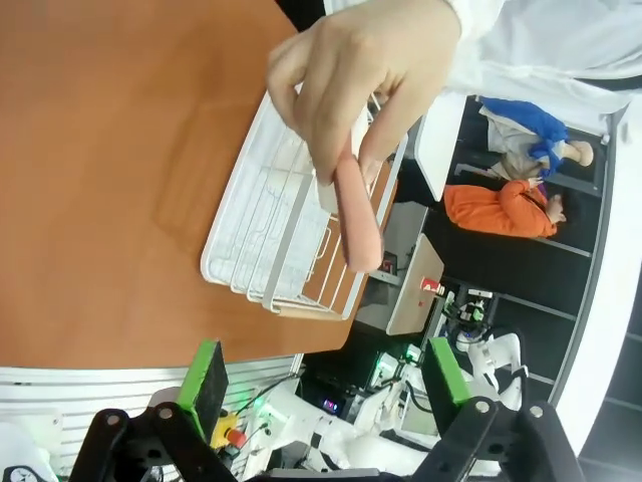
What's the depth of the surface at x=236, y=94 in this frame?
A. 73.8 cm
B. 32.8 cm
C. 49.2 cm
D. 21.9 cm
C

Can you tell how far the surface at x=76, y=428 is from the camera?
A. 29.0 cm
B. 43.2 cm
B

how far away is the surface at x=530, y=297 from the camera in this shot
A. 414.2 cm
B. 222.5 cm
A

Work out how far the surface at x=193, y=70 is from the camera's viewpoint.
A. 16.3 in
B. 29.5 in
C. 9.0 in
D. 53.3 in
A

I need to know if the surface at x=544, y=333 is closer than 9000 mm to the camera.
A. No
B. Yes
B

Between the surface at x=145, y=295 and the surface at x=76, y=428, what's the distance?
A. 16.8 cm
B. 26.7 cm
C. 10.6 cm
B

